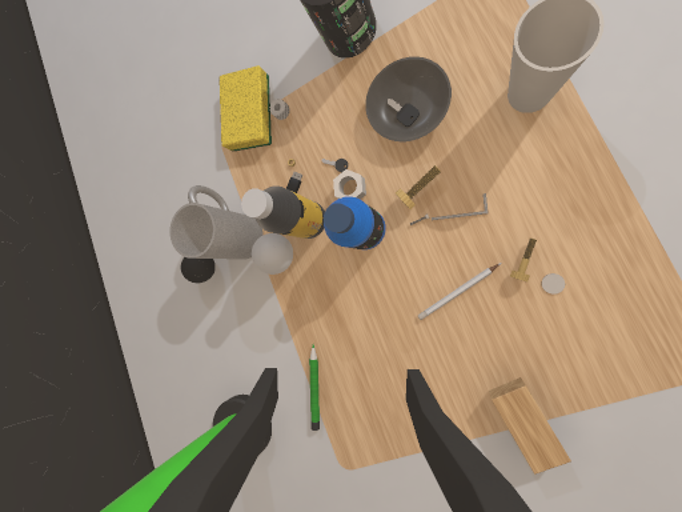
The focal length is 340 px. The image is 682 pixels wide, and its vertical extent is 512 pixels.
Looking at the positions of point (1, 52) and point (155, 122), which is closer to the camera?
point (155, 122)

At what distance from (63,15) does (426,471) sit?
99.7 cm

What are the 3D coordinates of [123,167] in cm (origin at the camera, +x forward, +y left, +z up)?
(60.0, 38.1, 15.5)

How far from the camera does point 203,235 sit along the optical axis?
48.0 cm

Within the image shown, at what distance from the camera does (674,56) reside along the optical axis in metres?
0.362

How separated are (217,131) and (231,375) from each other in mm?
379

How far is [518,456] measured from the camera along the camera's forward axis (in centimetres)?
39.9

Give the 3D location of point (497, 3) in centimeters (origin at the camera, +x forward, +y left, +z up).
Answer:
(41.7, -19.0, 30.7)

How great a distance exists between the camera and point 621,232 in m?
0.373

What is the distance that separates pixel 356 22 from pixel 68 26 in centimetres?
60.7

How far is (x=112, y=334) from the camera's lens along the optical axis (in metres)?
0.626

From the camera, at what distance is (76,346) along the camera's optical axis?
0.563 m

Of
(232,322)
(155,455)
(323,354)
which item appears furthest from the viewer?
(155,455)

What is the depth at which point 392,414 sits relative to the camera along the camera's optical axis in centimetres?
44.5

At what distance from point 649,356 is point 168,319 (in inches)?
25.23

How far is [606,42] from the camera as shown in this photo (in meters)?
0.381

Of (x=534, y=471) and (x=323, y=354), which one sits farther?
(x=323, y=354)
